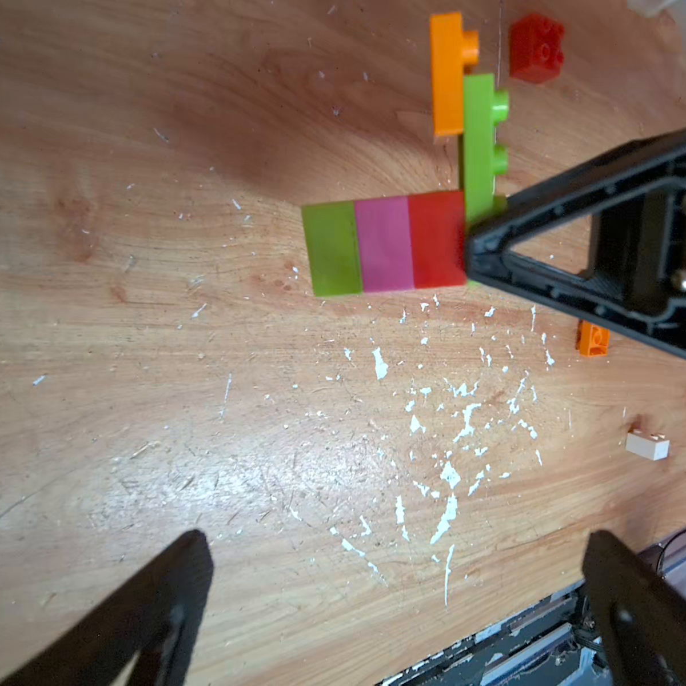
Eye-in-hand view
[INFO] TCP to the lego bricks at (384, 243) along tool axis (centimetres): 7.8
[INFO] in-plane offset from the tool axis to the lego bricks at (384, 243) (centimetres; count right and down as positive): -0.4, -5.1
